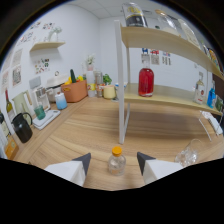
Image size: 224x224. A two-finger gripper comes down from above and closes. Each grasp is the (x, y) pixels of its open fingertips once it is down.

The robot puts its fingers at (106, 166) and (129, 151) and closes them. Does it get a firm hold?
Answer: Yes

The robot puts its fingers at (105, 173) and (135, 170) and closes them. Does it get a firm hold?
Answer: No

